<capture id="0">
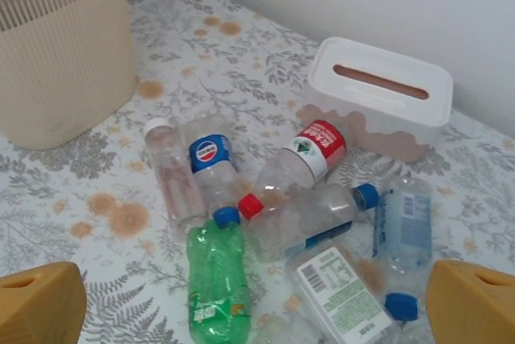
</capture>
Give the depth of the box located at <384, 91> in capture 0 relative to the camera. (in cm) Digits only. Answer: 53.4
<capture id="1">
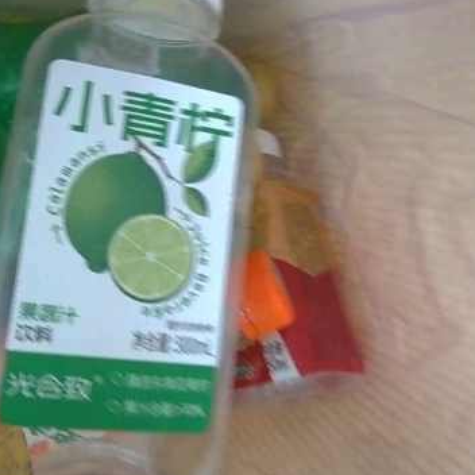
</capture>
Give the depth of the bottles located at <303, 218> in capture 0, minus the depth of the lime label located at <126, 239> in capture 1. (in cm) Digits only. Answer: 31.5
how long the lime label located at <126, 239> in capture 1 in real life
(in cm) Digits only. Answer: 9.0
